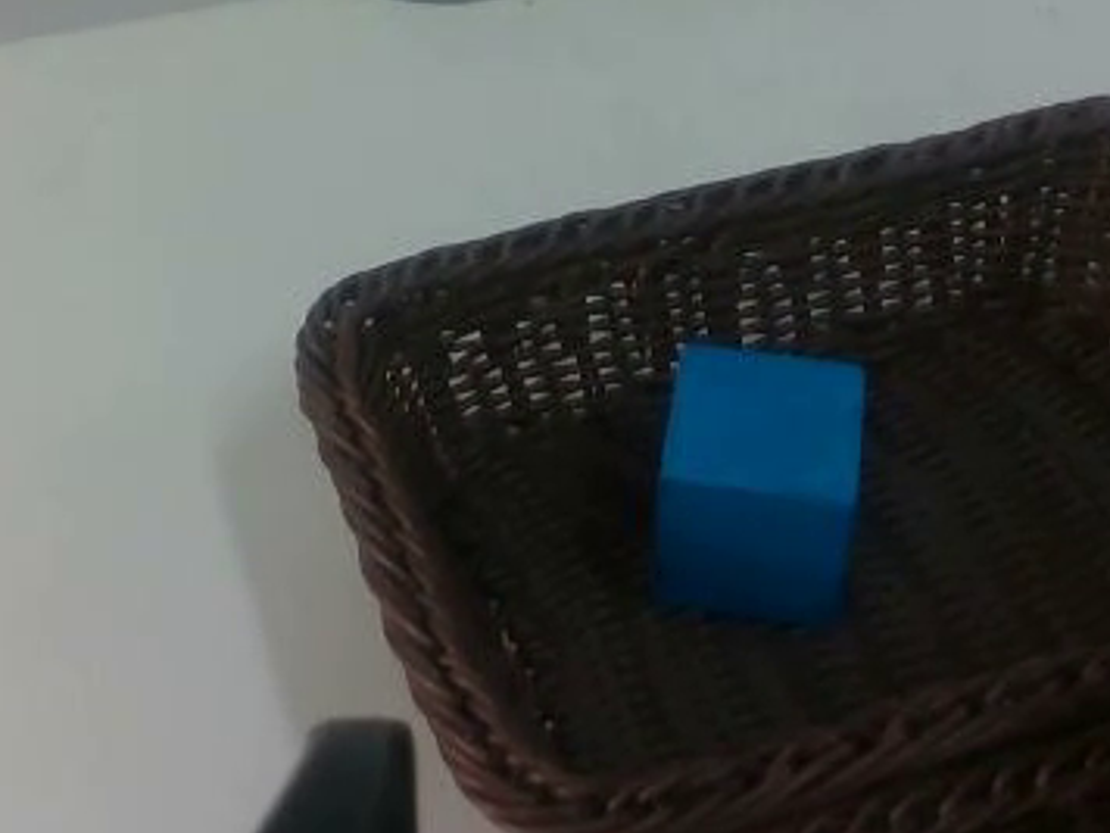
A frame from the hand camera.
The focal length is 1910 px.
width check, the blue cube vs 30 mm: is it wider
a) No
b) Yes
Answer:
b) Yes
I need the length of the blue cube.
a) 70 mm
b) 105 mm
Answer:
a) 70 mm
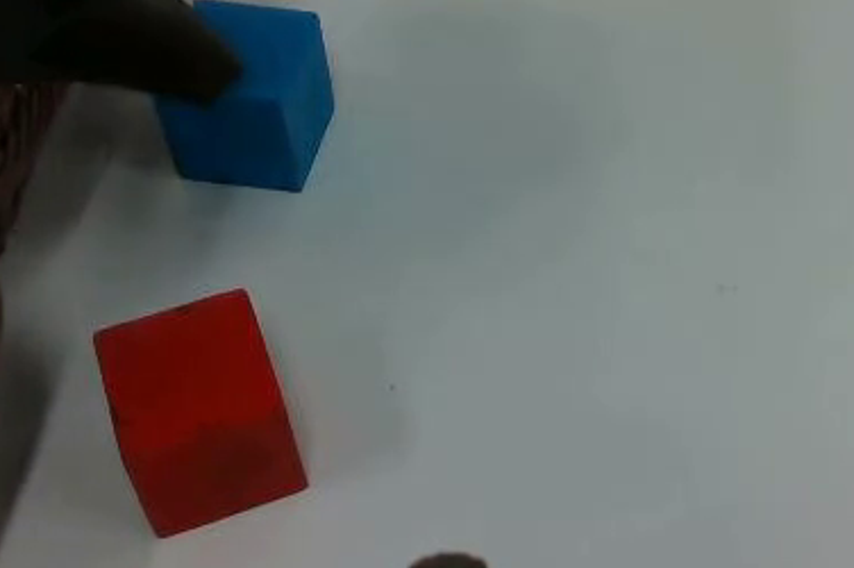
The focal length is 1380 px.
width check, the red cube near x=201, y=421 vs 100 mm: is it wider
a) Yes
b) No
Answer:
b) No
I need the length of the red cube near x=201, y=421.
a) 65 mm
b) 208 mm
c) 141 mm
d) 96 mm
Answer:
a) 65 mm
